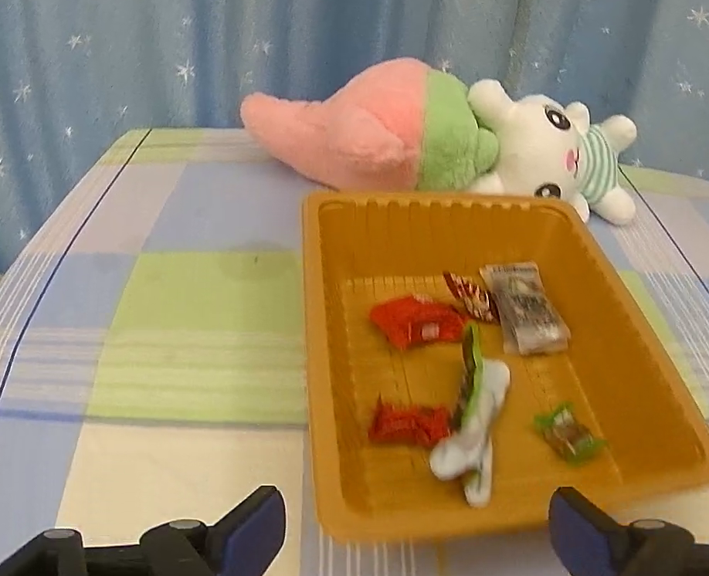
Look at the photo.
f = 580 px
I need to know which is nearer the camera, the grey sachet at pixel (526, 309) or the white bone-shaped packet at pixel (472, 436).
The white bone-shaped packet is closest.

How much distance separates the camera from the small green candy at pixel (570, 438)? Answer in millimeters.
325 mm.

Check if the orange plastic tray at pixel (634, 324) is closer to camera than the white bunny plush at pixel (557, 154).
Yes

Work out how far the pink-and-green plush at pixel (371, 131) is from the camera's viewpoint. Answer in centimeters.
Roughly 44.3 cm.

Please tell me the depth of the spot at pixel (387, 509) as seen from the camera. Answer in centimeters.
Depth: 30.1 cm.

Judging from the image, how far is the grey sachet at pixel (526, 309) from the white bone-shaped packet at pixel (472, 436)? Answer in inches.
Roughly 4.9 in in a straight line.

